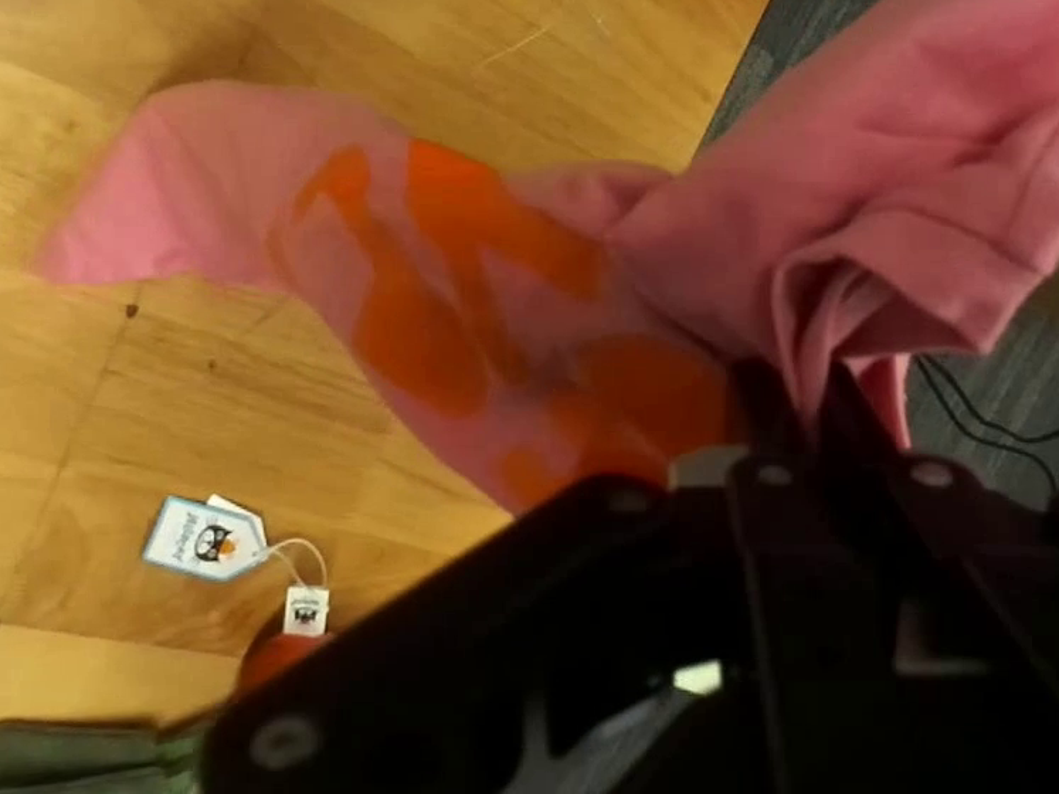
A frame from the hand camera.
Could you tell me the width of the small white tag at pixel (207, 543)?
A) 6.9 centimeters B) 3.5 centimeters
=> B
Estimate depth: the cloth at pixel (547, 299).
A) 32.9 centimeters B) 18.1 centimeters
=> B
How big is the small white tag at pixel (207, 543) along its longest side?
A) 8.0 centimeters B) 5.3 centimeters C) 3.5 centimeters
=> B
